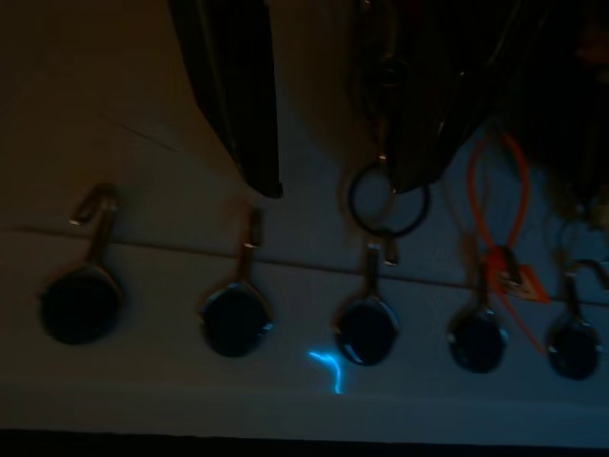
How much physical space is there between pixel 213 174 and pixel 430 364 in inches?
3.83

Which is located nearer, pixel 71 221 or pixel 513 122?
pixel 71 221

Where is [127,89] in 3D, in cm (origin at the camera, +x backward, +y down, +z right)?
(-11.5, -4.5, -5.4)

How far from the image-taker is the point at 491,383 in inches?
5.30

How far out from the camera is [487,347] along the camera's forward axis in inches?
5.20

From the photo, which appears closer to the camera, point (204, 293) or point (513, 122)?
point (204, 293)

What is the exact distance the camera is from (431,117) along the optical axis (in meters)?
0.075

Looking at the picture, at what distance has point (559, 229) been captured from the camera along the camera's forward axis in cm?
14.8

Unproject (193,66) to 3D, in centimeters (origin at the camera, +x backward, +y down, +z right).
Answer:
(-7.0, -3.1, -2.1)

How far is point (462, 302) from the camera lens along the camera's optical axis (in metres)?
0.135

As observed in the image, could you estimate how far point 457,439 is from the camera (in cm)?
12.9

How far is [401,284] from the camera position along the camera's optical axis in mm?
131

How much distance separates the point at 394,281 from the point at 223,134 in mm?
80

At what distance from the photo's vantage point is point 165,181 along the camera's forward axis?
0.116m

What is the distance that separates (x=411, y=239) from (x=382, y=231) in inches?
0.48

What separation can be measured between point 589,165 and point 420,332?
8.6 cm
